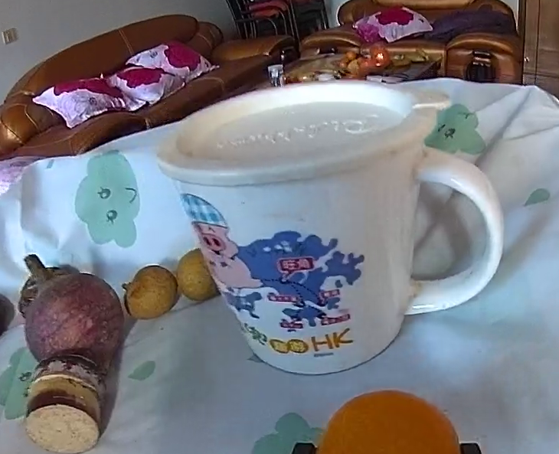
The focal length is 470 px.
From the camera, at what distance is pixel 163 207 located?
28.1 cm

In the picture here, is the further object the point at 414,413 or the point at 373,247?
the point at 373,247

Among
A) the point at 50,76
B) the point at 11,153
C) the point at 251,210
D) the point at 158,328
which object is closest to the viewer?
the point at 251,210

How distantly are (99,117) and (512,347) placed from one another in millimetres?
2362

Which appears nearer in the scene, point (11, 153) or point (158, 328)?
point (158, 328)

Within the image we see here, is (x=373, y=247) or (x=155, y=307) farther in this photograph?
(x=155, y=307)

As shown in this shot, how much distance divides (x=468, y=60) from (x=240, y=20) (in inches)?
80.83

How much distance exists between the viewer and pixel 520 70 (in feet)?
9.264

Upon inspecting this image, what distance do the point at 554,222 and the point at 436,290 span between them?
0.062 metres

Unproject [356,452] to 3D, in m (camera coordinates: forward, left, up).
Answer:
(0.091, -0.015, -0.048)

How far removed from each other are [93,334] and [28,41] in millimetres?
3089

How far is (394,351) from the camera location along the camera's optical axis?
7.34 inches

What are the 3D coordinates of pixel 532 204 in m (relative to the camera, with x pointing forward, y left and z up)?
(0.196, -0.115, 0.015)

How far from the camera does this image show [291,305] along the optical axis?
0.532 feet

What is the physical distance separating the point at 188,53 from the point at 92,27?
29.57 inches

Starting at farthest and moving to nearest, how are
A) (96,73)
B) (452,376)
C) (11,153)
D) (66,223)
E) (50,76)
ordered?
(96,73) > (50,76) > (11,153) > (66,223) > (452,376)

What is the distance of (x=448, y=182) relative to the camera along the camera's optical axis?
15.2cm

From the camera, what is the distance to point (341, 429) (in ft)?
0.321

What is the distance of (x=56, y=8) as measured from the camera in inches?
104.76

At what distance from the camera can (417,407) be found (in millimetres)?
97

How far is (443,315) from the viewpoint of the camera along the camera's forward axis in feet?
0.623

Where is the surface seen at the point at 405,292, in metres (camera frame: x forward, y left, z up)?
(0.181, -0.050, -0.026)

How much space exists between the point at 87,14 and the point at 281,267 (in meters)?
3.432
